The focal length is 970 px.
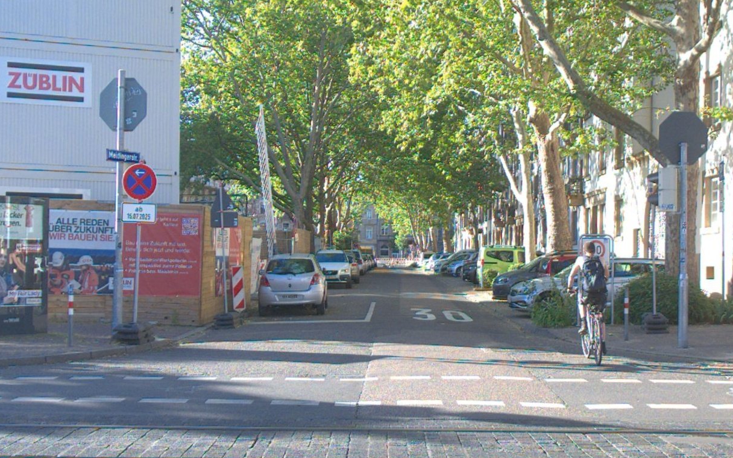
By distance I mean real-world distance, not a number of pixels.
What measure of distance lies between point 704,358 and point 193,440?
9.84 m

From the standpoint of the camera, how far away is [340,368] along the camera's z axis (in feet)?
45.1

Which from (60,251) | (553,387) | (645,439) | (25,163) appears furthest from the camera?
(25,163)

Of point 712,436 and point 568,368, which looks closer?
point 712,436

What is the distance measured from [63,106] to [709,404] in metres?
16.9

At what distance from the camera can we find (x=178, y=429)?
29.7ft

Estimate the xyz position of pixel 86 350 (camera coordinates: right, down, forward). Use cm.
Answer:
(-436, 181, 1528)

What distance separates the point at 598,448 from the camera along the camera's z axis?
826 cm

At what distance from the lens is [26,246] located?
17407mm

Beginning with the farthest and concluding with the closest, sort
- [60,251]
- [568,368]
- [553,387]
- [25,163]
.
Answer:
[25,163] > [60,251] > [568,368] > [553,387]

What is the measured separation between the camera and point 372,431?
9007mm

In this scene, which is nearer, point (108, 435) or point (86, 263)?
point (108, 435)

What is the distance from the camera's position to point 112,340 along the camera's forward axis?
16390 millimetres

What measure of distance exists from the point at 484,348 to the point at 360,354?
2473 millimetres

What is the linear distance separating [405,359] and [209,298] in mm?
8369

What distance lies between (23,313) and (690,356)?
11.5m

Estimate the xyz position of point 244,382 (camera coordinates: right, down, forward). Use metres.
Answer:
(-1.52, 1.82, 12.13)

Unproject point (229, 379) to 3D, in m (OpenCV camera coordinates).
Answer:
(-1.75, 1.84, 12.50)

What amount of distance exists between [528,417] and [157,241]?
43.1 feet

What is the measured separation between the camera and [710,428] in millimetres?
9154

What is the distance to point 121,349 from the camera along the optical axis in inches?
619

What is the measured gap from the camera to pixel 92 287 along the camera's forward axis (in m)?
21.2

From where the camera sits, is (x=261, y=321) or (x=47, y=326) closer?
(x=47, y=326)
